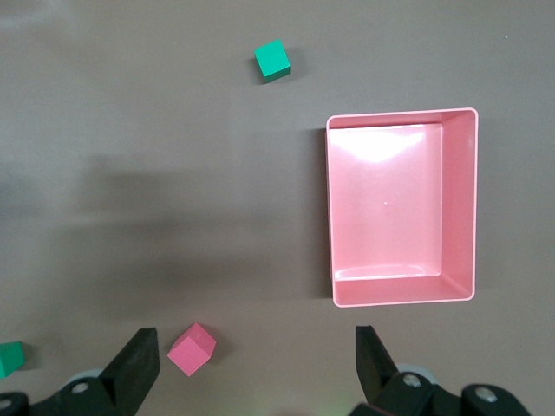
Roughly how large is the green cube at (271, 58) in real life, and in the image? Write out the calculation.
Real size ≈ 5.8 cm
Edges: (266, 44), (279, 77)
Size in pixels = sqrt((279 - 266)^2 + (77 - 44)^2) = 35 px
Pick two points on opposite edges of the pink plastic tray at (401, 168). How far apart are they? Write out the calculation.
Real size ≈ 25.1 cm
Edges: (328, 210), (475, 205)
Size in pixels = sqrt((475 - 328)^2 + (210 - 205)^2) = 147 px
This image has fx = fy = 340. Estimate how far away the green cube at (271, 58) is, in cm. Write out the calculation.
Distance = focal length * real size / size in pixels = 340 * 5.8 / 35 = 56.3 cm
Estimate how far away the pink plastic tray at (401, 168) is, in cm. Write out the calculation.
Distance = focal length * real size / size in pixels = 340 * 25.1 / 147 = 58.1 cm
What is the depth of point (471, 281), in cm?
57.4
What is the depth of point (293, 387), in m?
0.709
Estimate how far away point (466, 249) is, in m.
0.582
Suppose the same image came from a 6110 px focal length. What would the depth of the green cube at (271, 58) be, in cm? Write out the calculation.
Distance = focal length * real size / size in pixels = 6110 * 5.8 / 35 = 1012.5 cm
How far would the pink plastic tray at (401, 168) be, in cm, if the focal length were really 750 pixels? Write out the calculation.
Distance = focal length * real size / size in pixels = 750 * 25.1 / 147 = 128.1 cm
